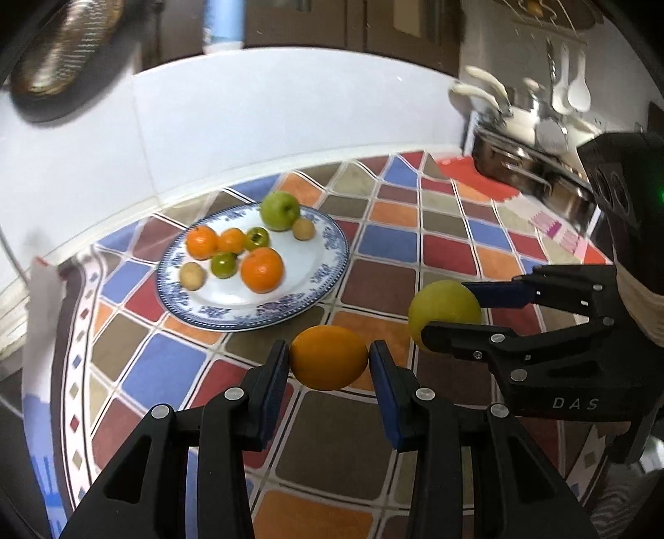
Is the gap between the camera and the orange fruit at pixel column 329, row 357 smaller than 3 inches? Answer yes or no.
No
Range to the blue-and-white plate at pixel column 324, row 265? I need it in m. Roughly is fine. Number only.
0.25
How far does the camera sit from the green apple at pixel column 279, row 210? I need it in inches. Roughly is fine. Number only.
11
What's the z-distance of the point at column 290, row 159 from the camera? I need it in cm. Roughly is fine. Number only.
37
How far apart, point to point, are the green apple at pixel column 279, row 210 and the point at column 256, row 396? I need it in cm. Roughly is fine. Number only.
24
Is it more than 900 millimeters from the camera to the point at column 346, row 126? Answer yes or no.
No
